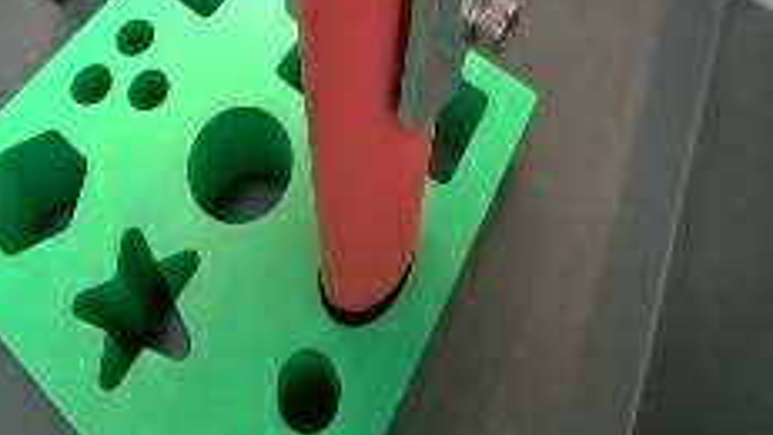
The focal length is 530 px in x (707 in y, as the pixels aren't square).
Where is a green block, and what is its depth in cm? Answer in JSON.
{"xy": [92, 222], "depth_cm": 24.8}
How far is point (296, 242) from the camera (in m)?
0.24
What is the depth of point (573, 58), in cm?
35.9
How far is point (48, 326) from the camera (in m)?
0.23
